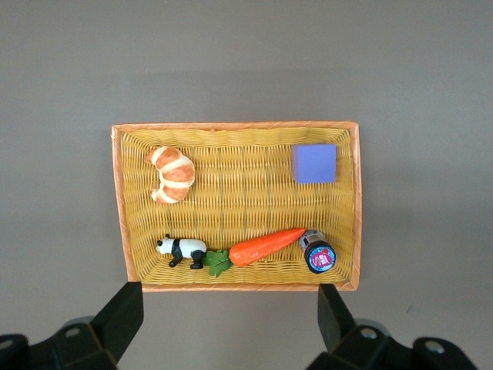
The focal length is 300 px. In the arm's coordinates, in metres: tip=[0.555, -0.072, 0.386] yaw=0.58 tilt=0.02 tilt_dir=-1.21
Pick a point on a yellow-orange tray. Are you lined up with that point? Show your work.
Yellow-orange tray: at (120, 200)
Spot straight below the gripper: (244, 199)
Gap right in the picture ~ -0.201 m
Gap up in the picture ~ 0.010 m
Picture right, in the arm's axes = (cos(yaw), sin(yaw)) = (cos(0.58), sin(0.58)) = (0.836, 0.548)
Picture up, in the arm's axes = (-sin(yaw), cos(yaw)) = (-0.548, 0.836)
Move = gap right * picture right + gap up * picture up = -0.201 * (0.836, 0.548) + 0.010 * (-0.548, 0.836) = (-0.174, -0.102) m
New position = tip + move = (0.555, -0.072) + (-0.174, -0.102) = (0.381, -0.174) m
Distance to move = sqrt((-0.174)**2 + (-0.102)**2) = 0.202 m
Lined up (within 0.02 m)? 0.202 >= 0.02, so no
